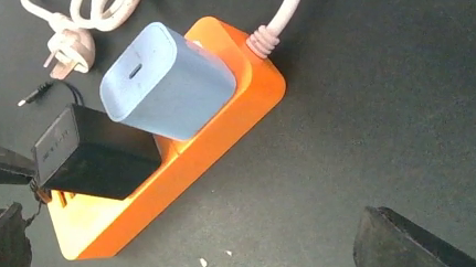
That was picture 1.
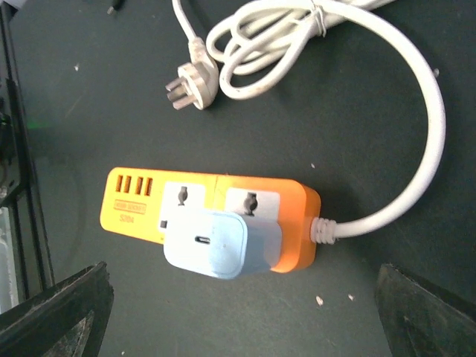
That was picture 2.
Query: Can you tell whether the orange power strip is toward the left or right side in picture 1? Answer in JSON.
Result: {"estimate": "left"}
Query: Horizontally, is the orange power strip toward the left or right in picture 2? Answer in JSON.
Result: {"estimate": "left"}
